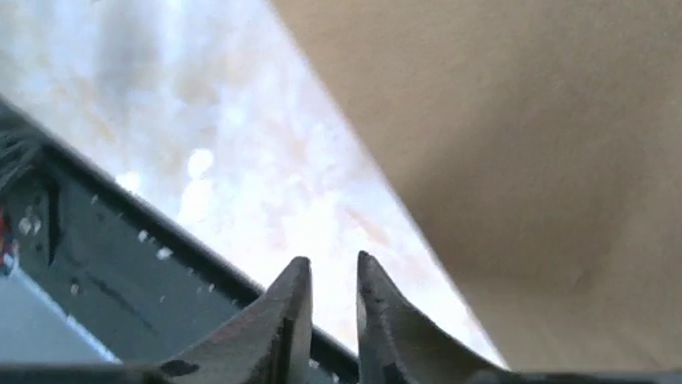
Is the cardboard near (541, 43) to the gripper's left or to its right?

right

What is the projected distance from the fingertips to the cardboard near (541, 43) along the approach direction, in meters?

0.015

